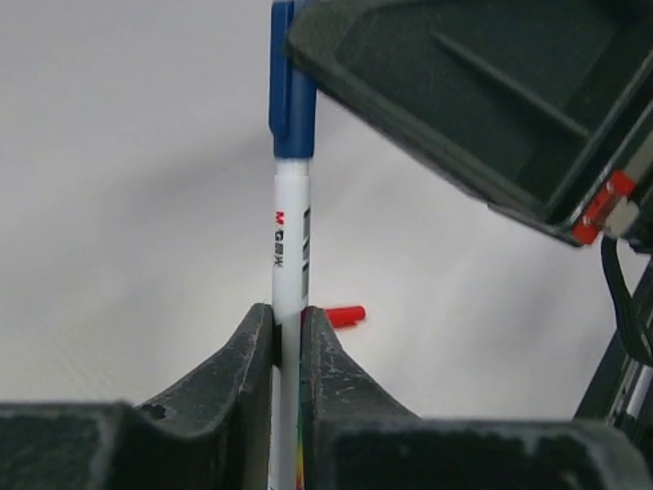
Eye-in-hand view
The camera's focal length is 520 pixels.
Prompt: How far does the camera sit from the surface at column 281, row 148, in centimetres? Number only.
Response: 14

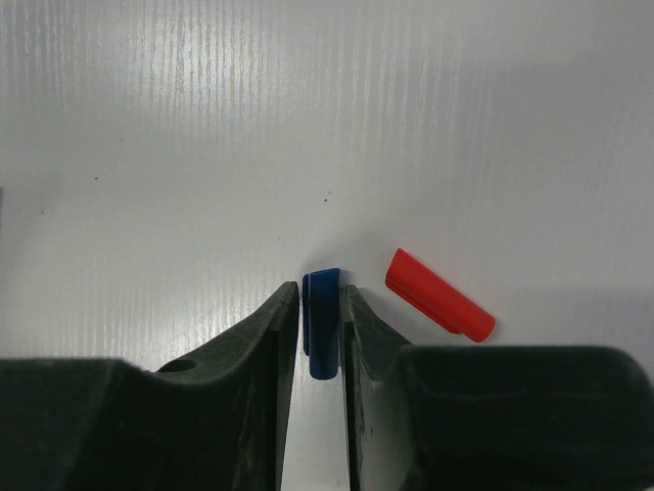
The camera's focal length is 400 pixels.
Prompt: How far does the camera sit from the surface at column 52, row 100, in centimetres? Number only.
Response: 16

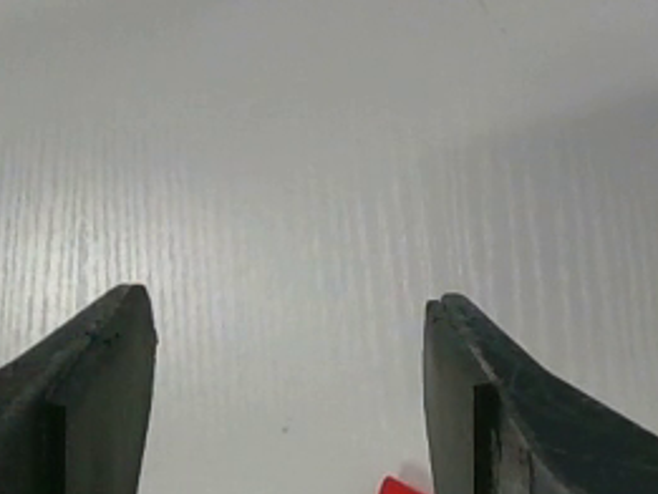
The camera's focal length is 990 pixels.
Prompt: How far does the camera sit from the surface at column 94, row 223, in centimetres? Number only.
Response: 30

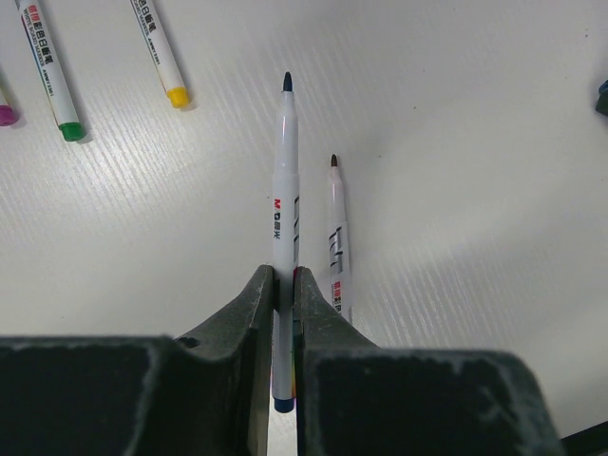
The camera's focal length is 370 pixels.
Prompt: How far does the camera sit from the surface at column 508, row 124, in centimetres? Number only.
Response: 20

